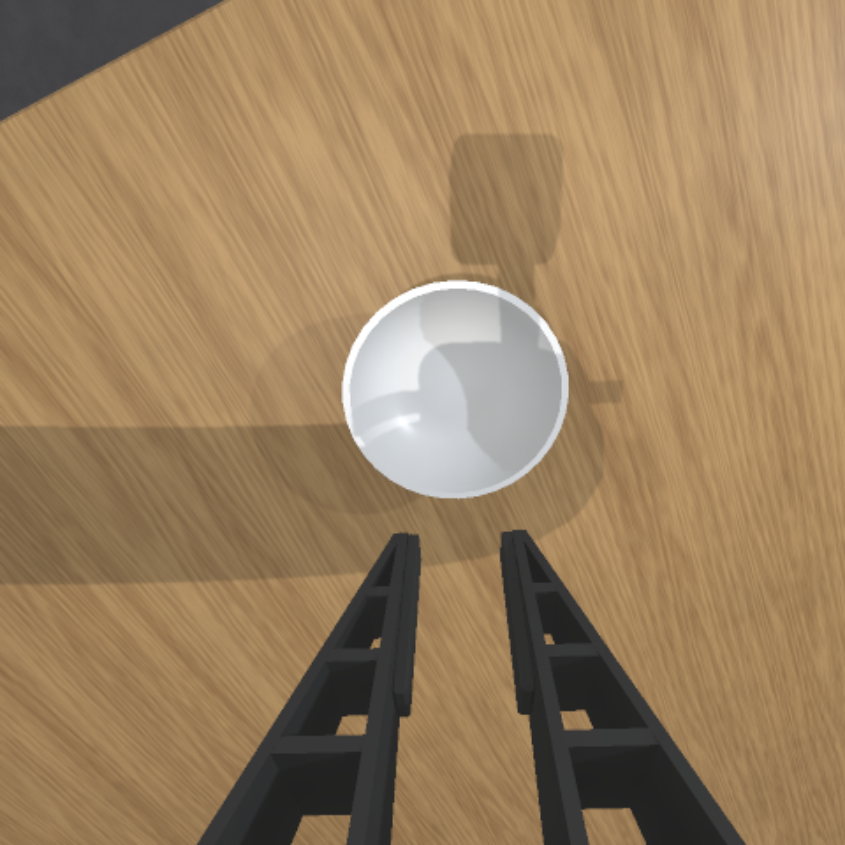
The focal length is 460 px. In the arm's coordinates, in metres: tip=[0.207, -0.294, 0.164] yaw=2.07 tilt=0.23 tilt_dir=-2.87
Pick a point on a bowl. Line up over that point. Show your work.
Bowl: at (455, 389)
Going straight down, the gripper lands at: (441, 379)
Error right in the picture ≈ 0.006 m
Error up in the picture ≈ -0.006 m
Picture right, in the arm's axes = (cos(yaw), sin(yaw)) = (cos(2.07), sin(2.07)) = (-0.479, 0.878)
Picture up, in the arm's axes = (-sin(yaw), cos(yaw)) = (-0.878, -0.479)
Move = error right × picture right + error up × picture up = 0.006 × (-0.479, 0.878) + (-0.006) × (-0.878, -0.479) = (0.002, 0.008) m
New position = tip + move = (0.207, -0.294) + (0.002, 0.008) = (0.209, -0.286) m
Distance to move = √(0.002² + 0.008²) = 0.008 m
Lined up already (within 0.02 m)? 0.008 < 0.02, so yes
